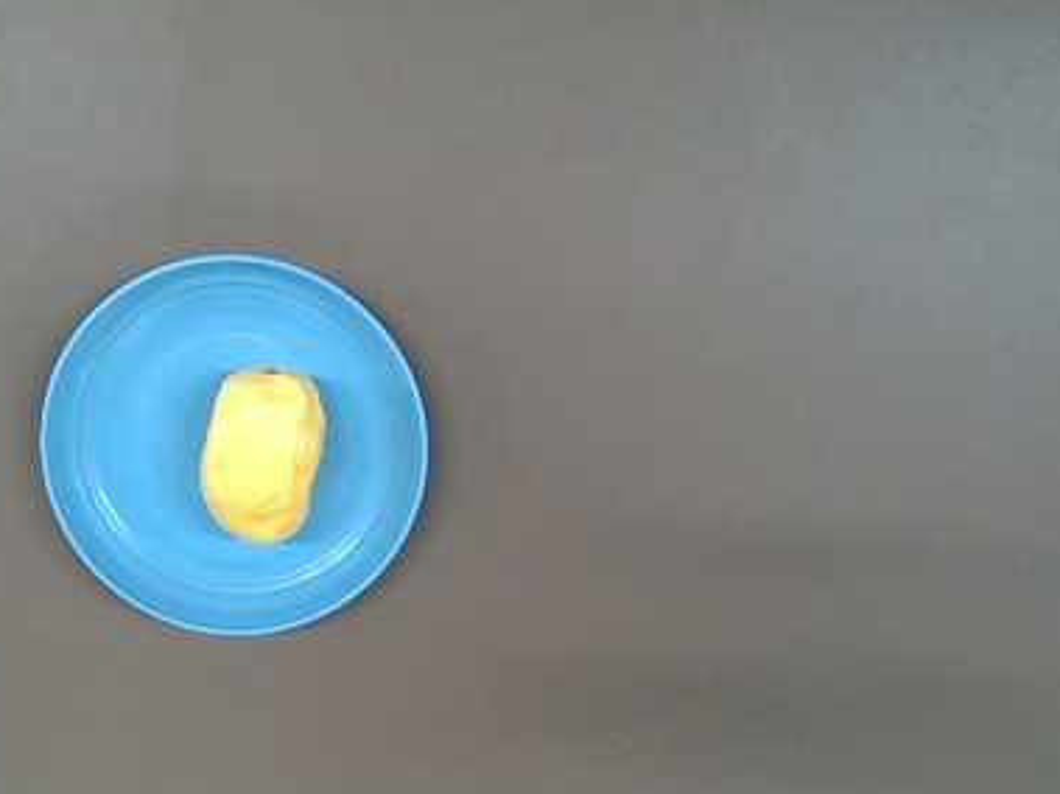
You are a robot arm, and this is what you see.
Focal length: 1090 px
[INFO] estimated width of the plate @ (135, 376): 0.20 m
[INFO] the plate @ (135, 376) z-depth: 0.57 m
